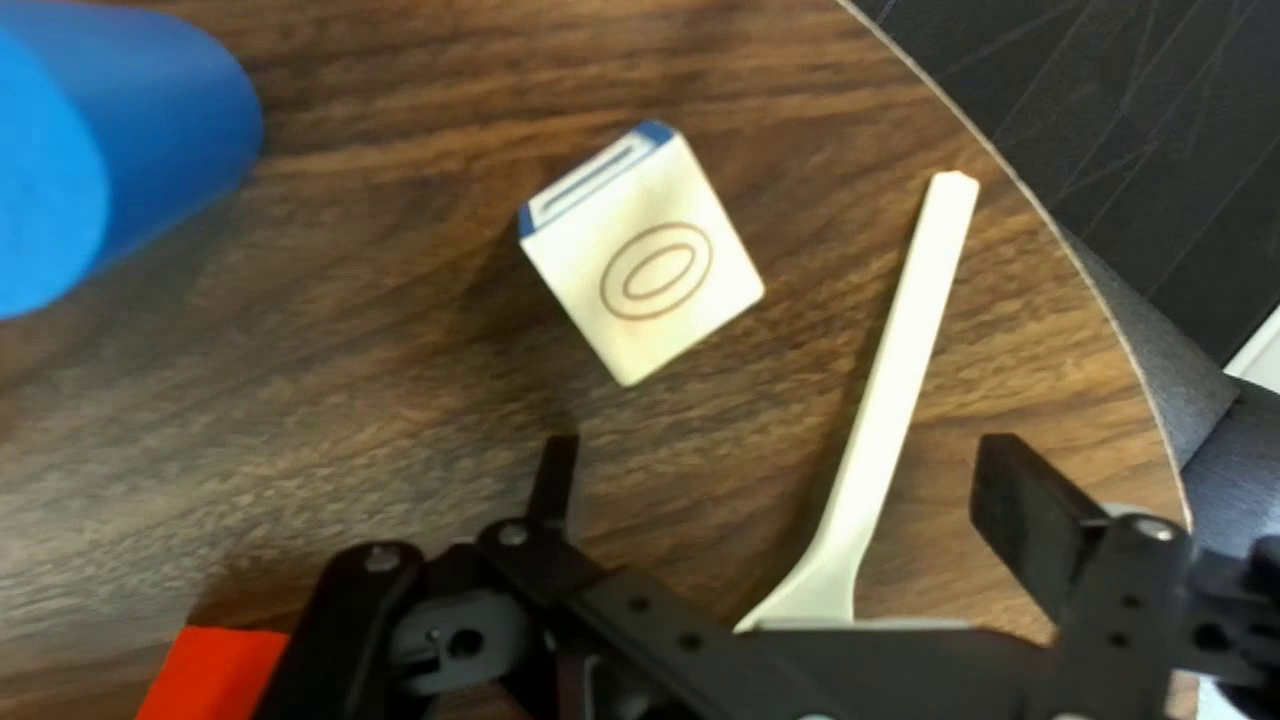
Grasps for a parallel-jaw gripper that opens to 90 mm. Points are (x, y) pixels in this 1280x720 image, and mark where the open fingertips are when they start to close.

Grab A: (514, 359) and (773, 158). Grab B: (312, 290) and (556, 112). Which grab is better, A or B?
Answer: A

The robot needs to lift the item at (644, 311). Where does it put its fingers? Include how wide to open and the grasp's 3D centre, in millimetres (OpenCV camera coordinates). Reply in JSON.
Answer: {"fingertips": [[507, 315], [743, 155]], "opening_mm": 53, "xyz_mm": [-4, -24, 136]}

